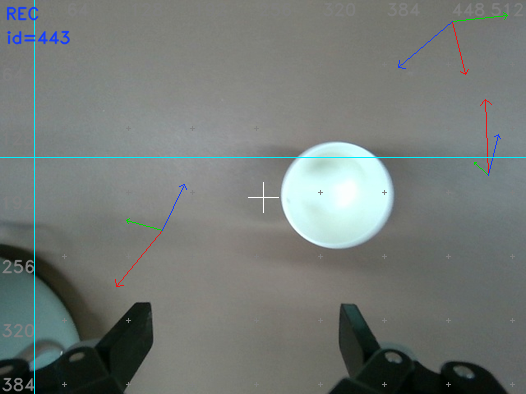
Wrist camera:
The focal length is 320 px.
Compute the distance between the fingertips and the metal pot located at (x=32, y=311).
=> 25.6 cm.
